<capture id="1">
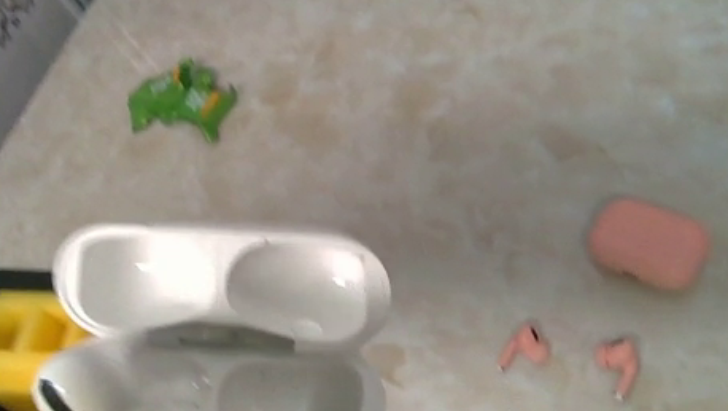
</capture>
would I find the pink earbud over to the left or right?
right

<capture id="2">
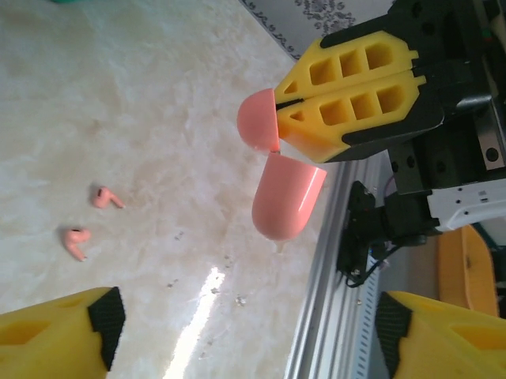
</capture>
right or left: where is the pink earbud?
left

